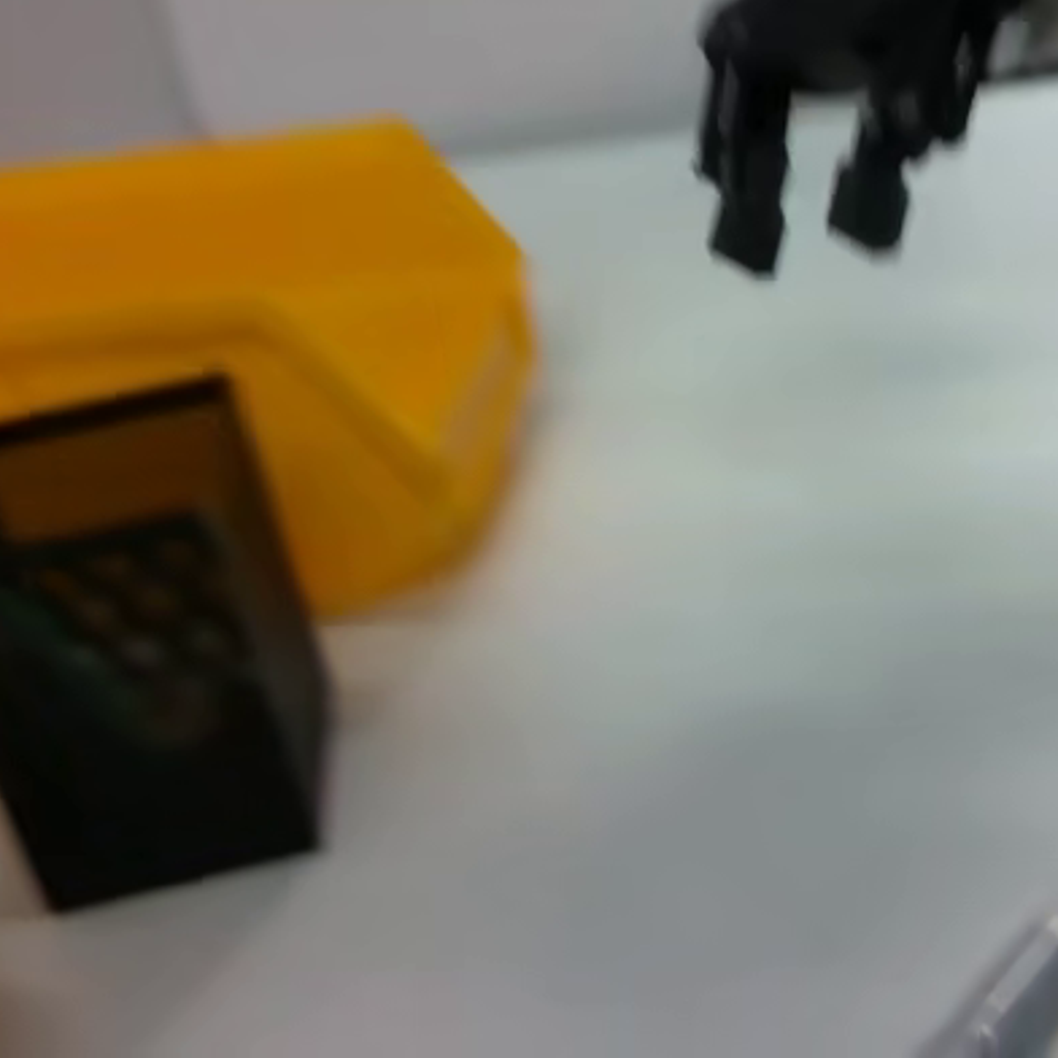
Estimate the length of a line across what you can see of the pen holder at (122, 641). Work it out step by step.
Actual size ≈ 12.6 cm
Edge pixels: (43, 416), (196, 877)
Size in the image = sqrt((196 - 43)^2 + (877 - 416)^2) = 486 px
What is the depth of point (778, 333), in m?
0.63
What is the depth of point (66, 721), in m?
0.39
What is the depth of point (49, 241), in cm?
60.4
